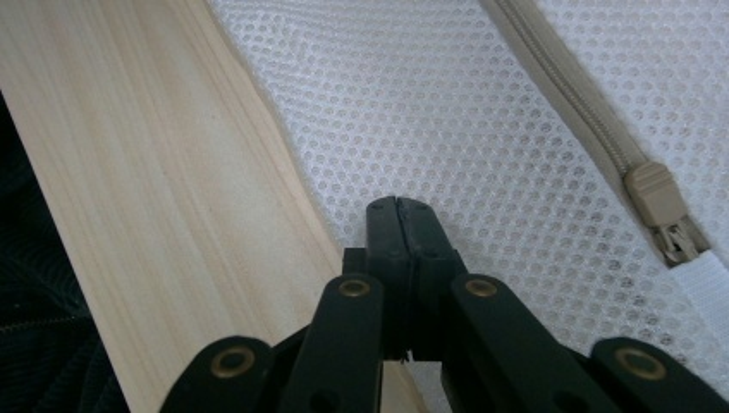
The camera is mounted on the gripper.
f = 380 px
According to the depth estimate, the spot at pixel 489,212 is 4.3 inches from the camera.
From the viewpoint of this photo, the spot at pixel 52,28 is 5.7 inches away.
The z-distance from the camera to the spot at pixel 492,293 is 2.4 inches.
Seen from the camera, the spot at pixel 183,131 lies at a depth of 5.1 inches.
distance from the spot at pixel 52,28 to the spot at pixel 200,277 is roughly 4.6 inches
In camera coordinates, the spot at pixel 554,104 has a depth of 4.4 inches.
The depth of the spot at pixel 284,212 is 4.8 inches.
